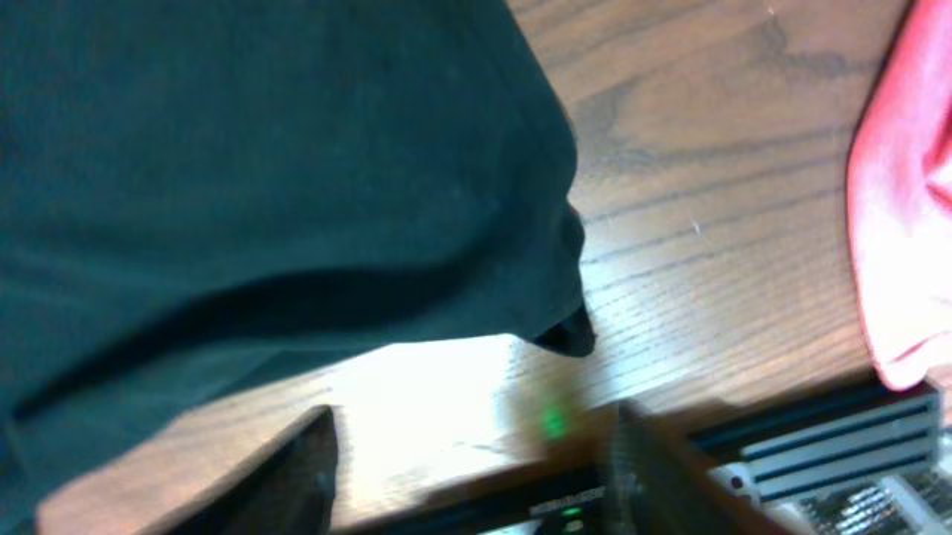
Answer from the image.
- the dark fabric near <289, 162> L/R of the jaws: left
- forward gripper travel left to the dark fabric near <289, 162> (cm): 13.0
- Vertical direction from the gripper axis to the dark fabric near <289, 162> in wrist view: up
